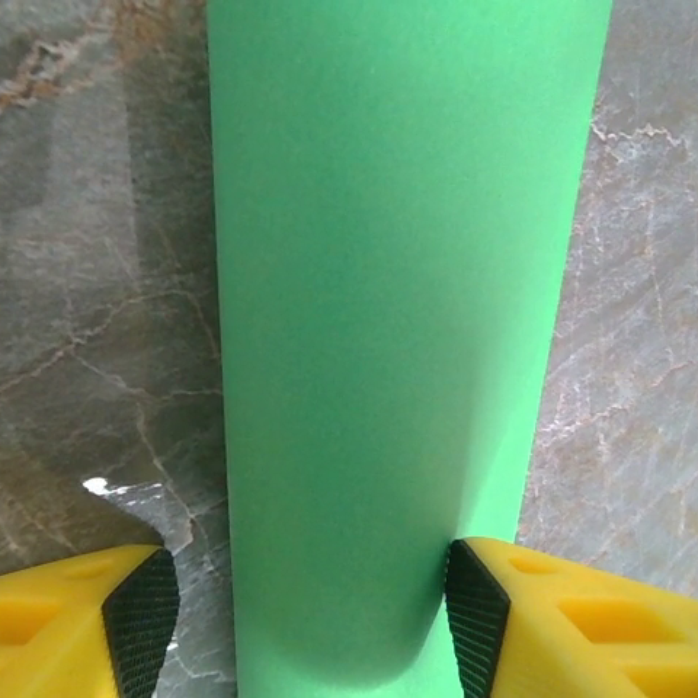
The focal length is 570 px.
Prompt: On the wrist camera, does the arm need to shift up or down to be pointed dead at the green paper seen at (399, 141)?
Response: Up.

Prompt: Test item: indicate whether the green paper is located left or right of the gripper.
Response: Right.

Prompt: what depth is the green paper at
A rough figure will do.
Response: 7 centimetres.

